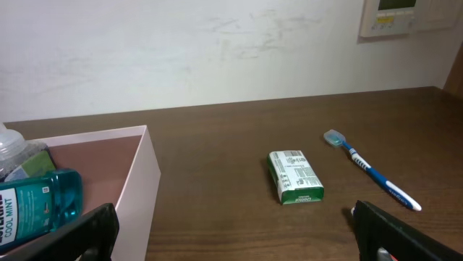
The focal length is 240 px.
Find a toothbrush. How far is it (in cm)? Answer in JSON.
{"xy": [335, 138], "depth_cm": 42.0}
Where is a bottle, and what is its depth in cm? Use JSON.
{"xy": [40, 200], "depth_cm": 26.6}
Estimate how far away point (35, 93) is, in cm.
59.7
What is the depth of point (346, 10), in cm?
53.7
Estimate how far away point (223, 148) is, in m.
0.443
